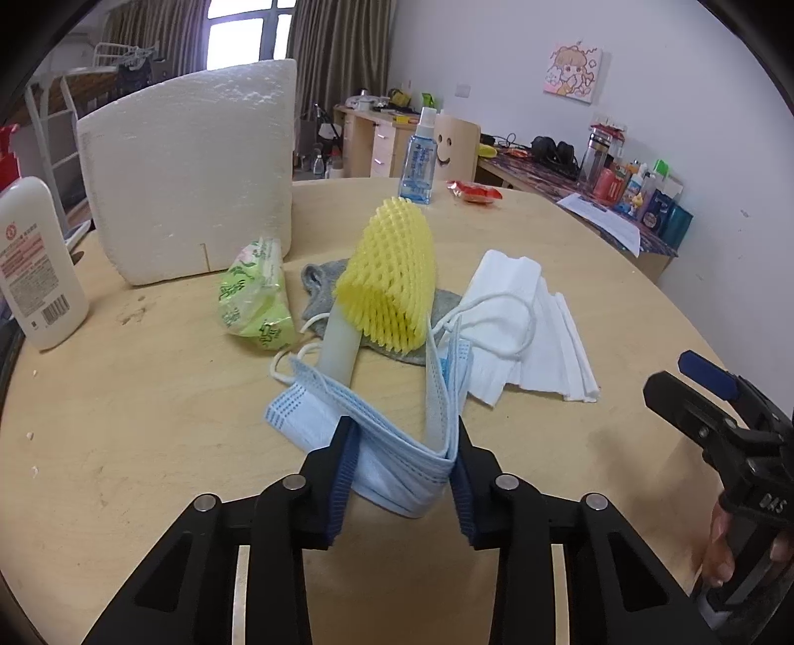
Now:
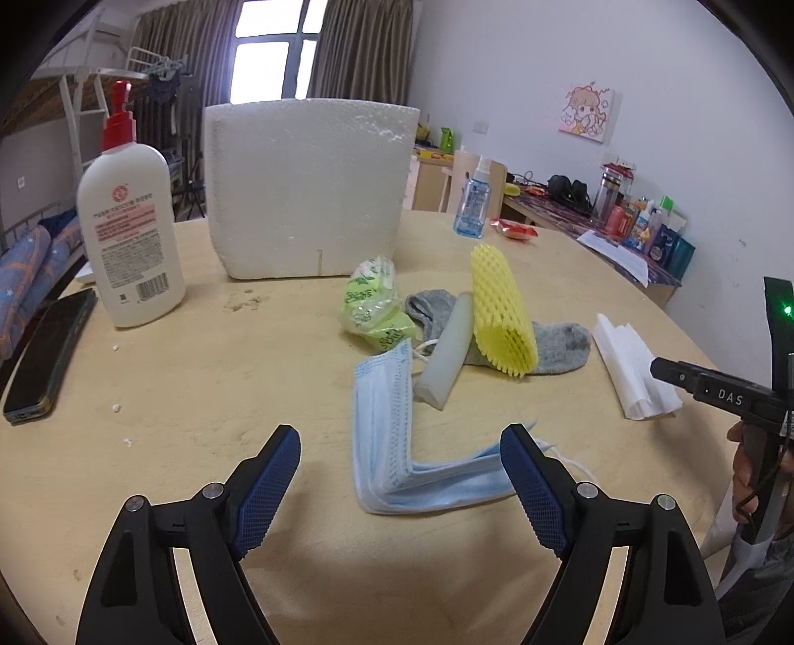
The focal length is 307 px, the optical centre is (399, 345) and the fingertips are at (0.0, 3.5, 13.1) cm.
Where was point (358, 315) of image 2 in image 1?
[227, 314]
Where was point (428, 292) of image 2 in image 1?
[334, 262]
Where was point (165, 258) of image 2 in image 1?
[59, 280]
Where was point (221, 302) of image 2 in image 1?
[115, 315]
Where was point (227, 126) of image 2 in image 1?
[92, 135]
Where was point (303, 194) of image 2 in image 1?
[172, 186]
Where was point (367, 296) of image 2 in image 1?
[239, 289]
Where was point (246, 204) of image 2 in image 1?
[123, 209]
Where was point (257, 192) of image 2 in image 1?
[129, 194]
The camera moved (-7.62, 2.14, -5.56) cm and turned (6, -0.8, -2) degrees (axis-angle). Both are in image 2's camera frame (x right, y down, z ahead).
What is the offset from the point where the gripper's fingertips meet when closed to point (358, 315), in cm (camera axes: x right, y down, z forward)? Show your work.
Match in image 1: (227, 314)
Lens distortion: too large to triangulate
Depth by eye ≈ 20.0 cm
Right of the camera = (x − centre x) × depth ÷ focal length = (358 − 399) × 20.0 ÷ 307 = -2.7 cm
Down from the camera = (y − centre y) × depth ÷ focal length = (315 − 345) × 20.0 ÷ 307 = -2.0 cm
Offset = (right, down, depth) − fingertips = (-2.7, -2.0, 20.0) − (0.0, 3.5, 13.1) = (-2.7, -5.5, 6.9) cm
Between the fingers? no
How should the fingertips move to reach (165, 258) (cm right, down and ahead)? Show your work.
Match in image 1: (59, 280)
Lens distortion: too large to triangulate
Depth by eye ≈ 17.9 cm
Right of the camera ≈ -18.2 cm
Down from the camera ≈ -6.8 cm
Offset = (right, down, depth) − fingertips = (-18.2, -6.8, 17.9) − (0.0, 3.5, 13.1) = (-18.2, -10.3, 4.8) cm
Between the fingers? no
